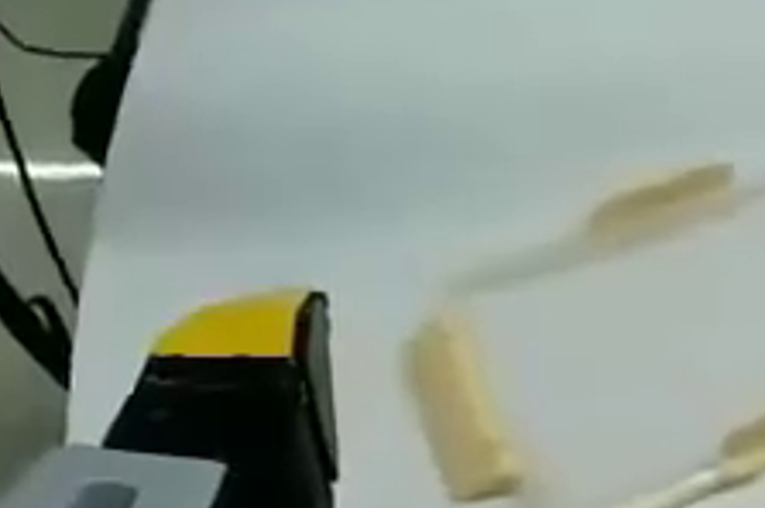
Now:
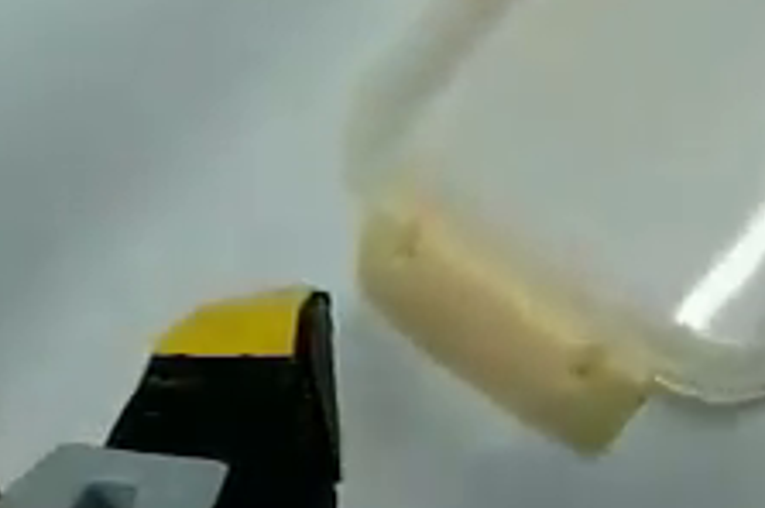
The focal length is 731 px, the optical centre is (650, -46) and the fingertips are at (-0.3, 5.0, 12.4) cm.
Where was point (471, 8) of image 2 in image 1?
[558, 253]
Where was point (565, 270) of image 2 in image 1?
[516, 407]
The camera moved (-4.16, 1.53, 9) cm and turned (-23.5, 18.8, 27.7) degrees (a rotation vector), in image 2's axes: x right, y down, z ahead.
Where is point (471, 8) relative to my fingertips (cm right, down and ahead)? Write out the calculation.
Same point in image 1: (558, 253)
Lens distortion: too large to triangulate
Estimated depth ≈ 17.2 cm
Right of the camera = (x - centre x) × depth / focal length = (471 - 650) × 17.2 / 731 = -4.2 cm
Down from the camera = (y - centre y) × depth / focal length = (8 - (-46)) × 17.2 / 731 = 1.3 cm
From the fingertips = (right, down, depth) - fingertips = (-4.2, 1.3, 17.2) - (-0.3, 5.0, 12.4) = (-3.9, -3.7, 4.8) cm
If I closed now, would that point be between the fingertips? no
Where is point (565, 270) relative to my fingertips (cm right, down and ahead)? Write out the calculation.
Same point in image 1: (516, 407)
Lens distortion: too large to triangulate
Estimated depth ≈ 13.5 cm
Right of the camera ≈ -1.7 cm
Down from the camera ≈ 6.3 cm
From the fingertips = (right, down, depth) - fingertips = (-1.7, 6.3, 13.5) - (-0.3, 5.0, 12.4) = (-1.4, 1.3, 1.1) cm
If I closed now, would that point be between the fingertips? maybe
